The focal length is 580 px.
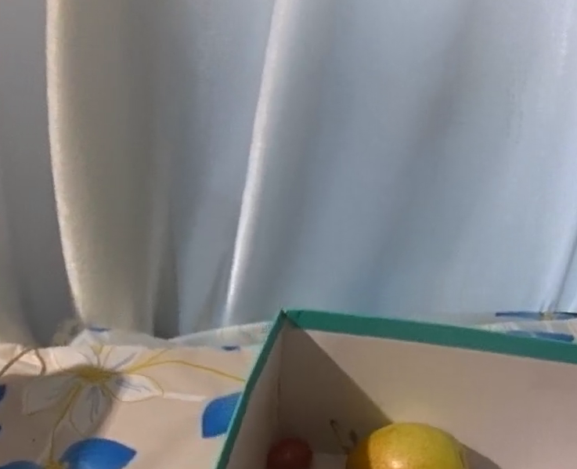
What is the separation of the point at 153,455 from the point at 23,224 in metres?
0.226

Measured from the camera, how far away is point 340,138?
43.1 cm

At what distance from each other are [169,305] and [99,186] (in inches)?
5.10

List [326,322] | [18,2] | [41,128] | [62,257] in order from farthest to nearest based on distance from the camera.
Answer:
[62,257], [41,128], [18,2], [326,322]

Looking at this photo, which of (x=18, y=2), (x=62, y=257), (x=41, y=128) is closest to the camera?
(x=18, y=2)

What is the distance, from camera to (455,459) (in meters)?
0.284

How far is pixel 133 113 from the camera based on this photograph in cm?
40.1

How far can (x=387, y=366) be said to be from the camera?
31.3 centimetres

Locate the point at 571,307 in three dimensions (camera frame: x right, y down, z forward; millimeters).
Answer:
(291, 66, 550)

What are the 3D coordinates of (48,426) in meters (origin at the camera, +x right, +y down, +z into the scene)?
(-0.167, 0.126, 0.364)

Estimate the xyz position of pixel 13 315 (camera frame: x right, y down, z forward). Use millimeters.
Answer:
(-232, 61, 454)

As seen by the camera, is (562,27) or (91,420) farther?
(562,27)

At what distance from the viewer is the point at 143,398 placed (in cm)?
39.6

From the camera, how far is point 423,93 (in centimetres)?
43.0

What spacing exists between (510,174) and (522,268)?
101mm

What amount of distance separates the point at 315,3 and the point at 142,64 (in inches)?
4.86

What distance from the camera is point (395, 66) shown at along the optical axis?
0.414 meters

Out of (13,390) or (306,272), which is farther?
(306,272)

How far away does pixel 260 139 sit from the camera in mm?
413

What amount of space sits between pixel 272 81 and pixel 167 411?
0.777 feet

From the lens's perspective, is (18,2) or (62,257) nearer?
(18,2)

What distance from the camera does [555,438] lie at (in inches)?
12.28

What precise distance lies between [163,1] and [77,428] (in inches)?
11.64
